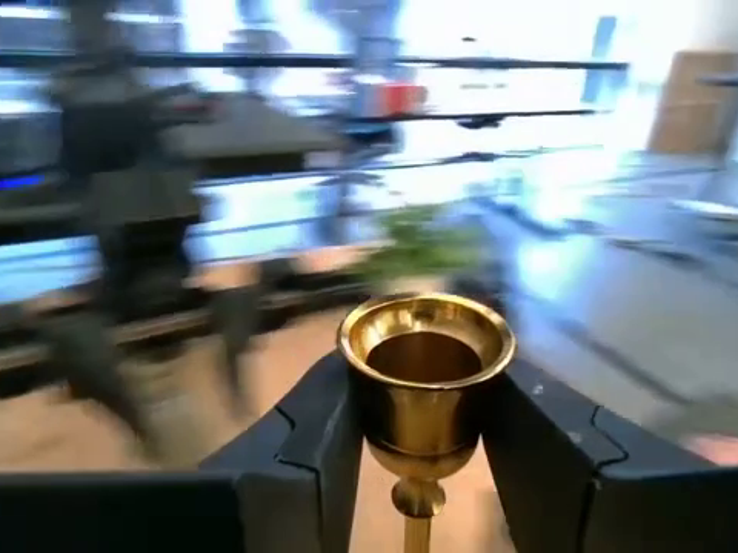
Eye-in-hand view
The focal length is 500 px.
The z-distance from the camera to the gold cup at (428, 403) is 0.3 ft.
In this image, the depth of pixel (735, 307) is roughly 8.1 ft.
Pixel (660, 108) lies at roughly 16.0 ft from the camera.
